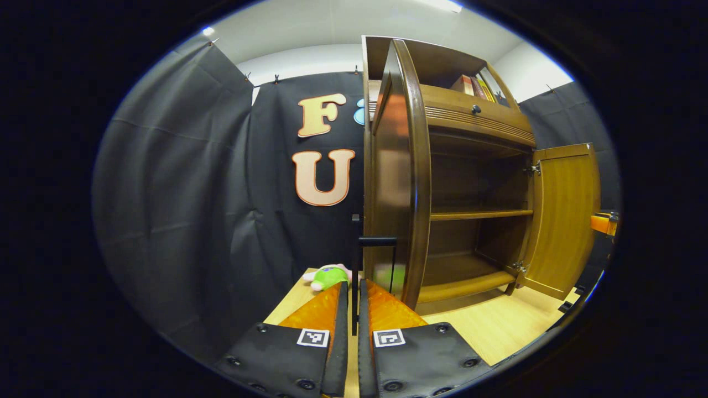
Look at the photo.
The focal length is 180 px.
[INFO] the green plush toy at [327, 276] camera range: 61.1 cm
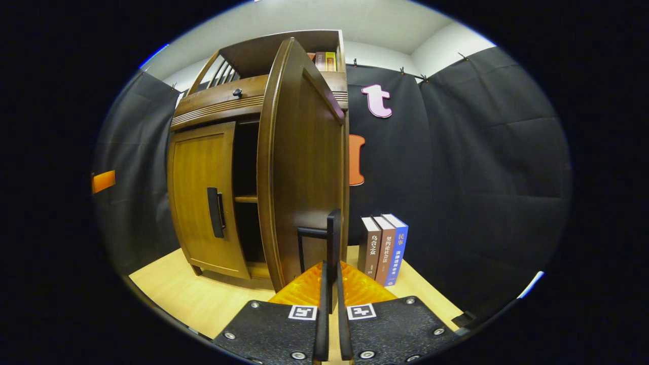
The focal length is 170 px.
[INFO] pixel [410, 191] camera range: 86.2 cm
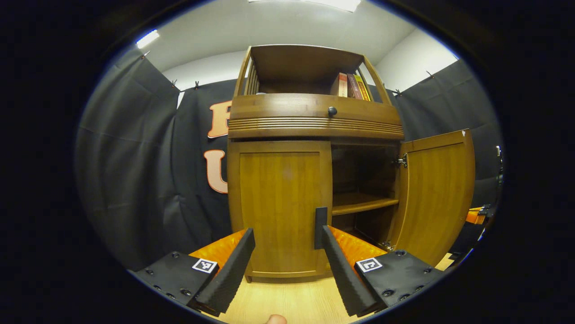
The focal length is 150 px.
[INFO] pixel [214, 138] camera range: 89.3 cm
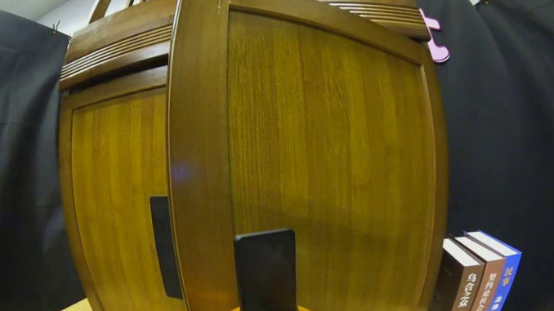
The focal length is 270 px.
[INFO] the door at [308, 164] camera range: 17.1 cm
